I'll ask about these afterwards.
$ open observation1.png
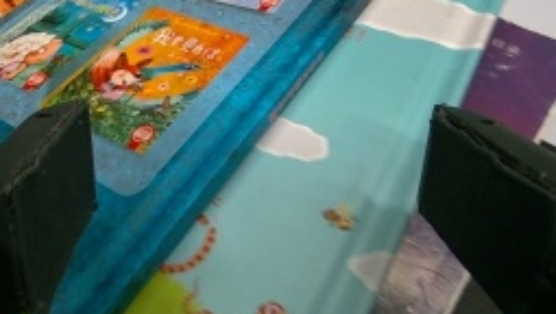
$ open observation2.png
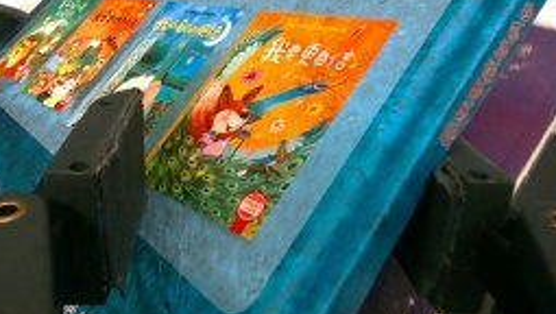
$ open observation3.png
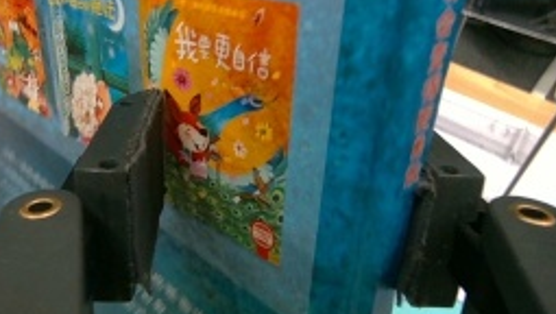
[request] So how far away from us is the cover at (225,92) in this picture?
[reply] 3.2 inches
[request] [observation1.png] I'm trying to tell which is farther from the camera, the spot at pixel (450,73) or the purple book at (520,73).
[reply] the purple book at (520,73)
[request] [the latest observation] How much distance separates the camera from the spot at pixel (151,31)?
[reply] 3.5 inches
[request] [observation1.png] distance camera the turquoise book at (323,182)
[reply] 4.7 inches
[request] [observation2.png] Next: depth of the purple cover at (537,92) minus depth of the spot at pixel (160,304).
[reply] 3.7 inches
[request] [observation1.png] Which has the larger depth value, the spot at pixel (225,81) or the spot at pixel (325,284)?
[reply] the spot at pixel (225,81)
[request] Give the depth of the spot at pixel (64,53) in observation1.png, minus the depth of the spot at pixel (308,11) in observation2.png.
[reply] 1.6 inches
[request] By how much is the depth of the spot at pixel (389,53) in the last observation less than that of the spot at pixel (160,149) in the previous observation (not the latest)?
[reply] 1.9 inches
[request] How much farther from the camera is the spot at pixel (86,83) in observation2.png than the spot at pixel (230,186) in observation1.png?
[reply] 1.6 inches
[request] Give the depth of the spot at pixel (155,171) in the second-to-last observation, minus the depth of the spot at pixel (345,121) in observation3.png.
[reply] 1.4 inches
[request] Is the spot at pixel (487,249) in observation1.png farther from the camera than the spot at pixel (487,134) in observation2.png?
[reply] no
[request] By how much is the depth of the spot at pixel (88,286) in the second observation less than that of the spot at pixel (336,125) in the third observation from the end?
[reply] 2.1 inches
